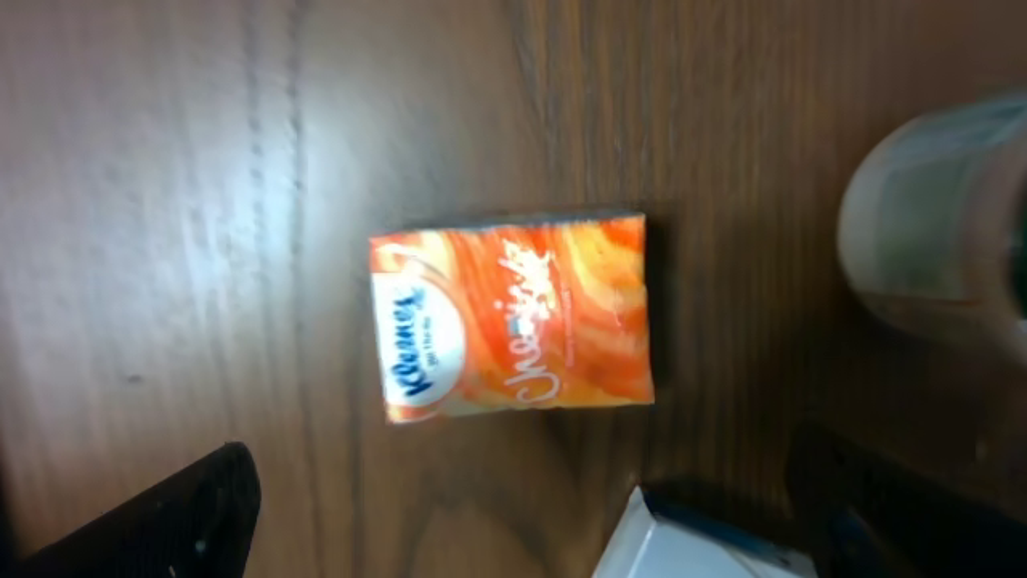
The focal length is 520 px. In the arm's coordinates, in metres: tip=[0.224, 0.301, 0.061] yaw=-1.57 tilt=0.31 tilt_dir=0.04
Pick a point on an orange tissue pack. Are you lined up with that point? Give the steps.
Orange tissue pack: at (514, 315)
Where the gripper would land: (511, 399)
Offset right in the picture ≈ 0.000 m
Offset up in the picture ≈ 0.023 m
Picture right, in the arm's axes = (cos(yaw), sin(yaw)) = (cos(-1.57), sin(-1.57)) = (0.001, -1.000)
Picture up, in the arm's axes = (-sin(yaw), cos(yaw)) = (1.000, 0.001)
Move = offset right × picture right + offset up × picture up = 0.000 × (0.001, -1.000) + 0.023 × (1.000, 0.001) = (0.023, 0.000) m
Goal = tip + move = (0.224, 0.301) + (0.023, 0.000) = (0.247, 0.301) m
Length of the move = √(0.023² + 0.000²) = 0.023 m
Lined up (within 0.02 m)? 0.023 ≥ 0.02, so no
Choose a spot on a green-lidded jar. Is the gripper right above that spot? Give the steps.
Green-lidded jar: at (947, 225)
Where the gripper would land: (511, 399)
Offset right in the picture ≈ 0.093 m
Offset up in the picture ≈ 0.046 m
Picture right, in the arm's axes = (cos(yaw), sin(yaw)) = (cos(-1.57), sin(-1.57)) = (0.001, -1.000)
Picture up, in the arm's axes = (-sin(yaw), cos(yaw)) = (1.000, 0.001)
Move = offset right × picture right + offset up × picture up = 0.093 × (0.001, -1.000) + 0.046 × (1.000, 0.001) = (0.046, -0.093) m
Goal = tip + move = (0.224, 0.301) + (0.046, -0.093) = (0.270, 0.208) m
Length of the move = √(0.046² + (-0.093)²) = 0.104 m
Lined up (within 0.02 m)? 0.104 ≥ 0.02, so no
